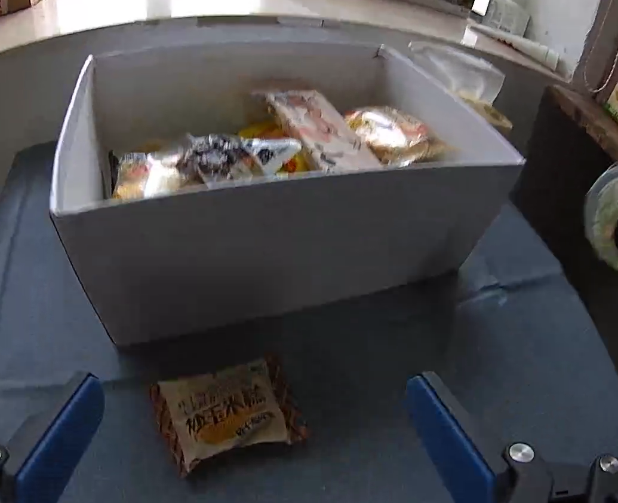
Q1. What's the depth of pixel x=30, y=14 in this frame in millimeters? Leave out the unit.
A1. 358

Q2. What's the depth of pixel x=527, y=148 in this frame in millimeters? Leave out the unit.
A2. 649

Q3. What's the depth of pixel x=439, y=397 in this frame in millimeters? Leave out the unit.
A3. 94

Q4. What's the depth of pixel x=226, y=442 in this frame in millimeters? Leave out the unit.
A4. 176

